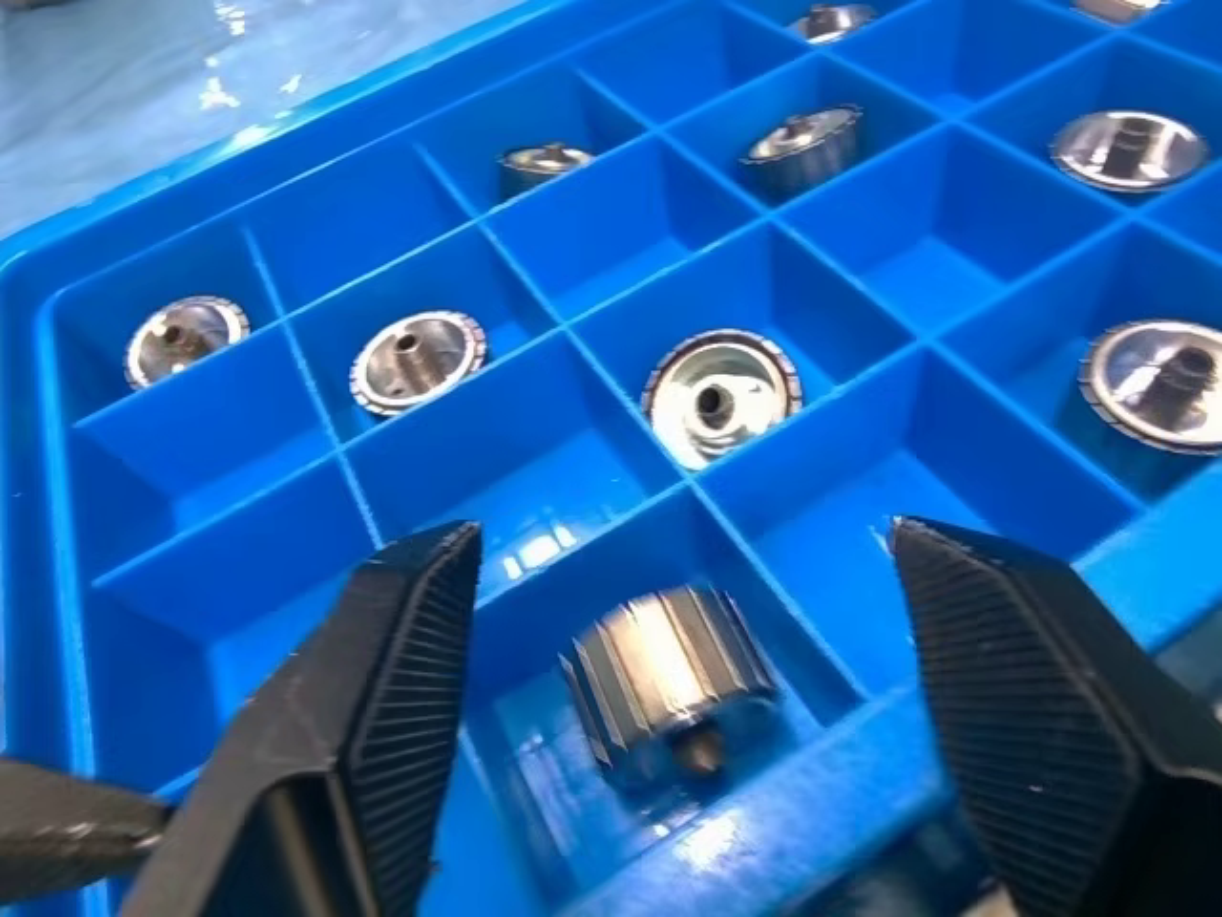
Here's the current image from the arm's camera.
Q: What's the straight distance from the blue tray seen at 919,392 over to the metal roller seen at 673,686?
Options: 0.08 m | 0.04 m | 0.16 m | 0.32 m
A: 0.08 m
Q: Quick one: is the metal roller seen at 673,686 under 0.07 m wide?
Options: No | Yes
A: Yes
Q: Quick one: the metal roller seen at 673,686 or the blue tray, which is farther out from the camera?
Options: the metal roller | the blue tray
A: the blue tray
